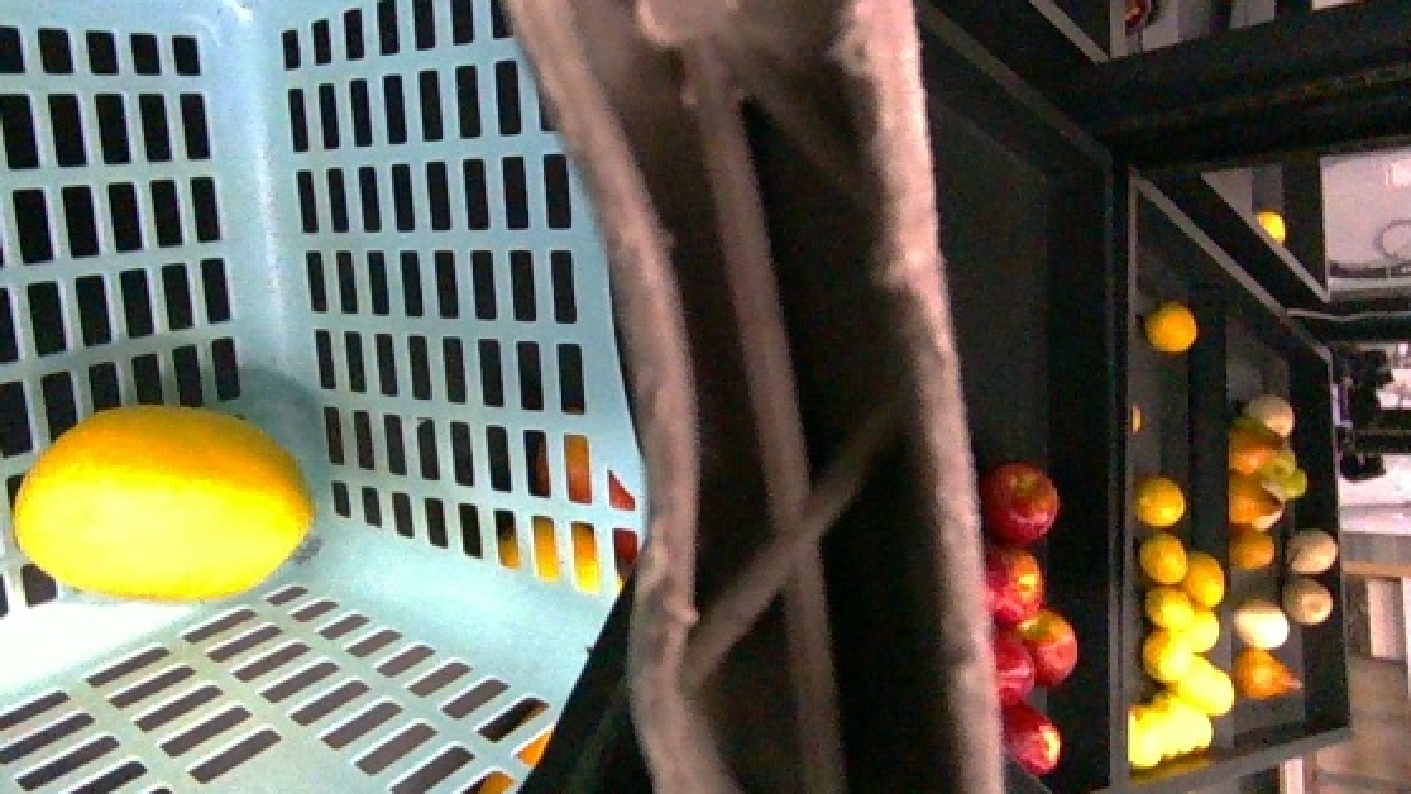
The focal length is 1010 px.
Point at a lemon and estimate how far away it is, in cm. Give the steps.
Position in the image: (160, 501)
Opposite edges: (164, 405), (164, 603)
Apparent size = 603 - 405 = 198 px
Physical size ≈ 5.4 cm
Depth = focal length · physical size / apparent size = 1010 · 5.4 / 198 = 27.5 cm
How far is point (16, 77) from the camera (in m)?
0.277
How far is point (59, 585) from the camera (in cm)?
29.5
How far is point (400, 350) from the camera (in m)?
0.311
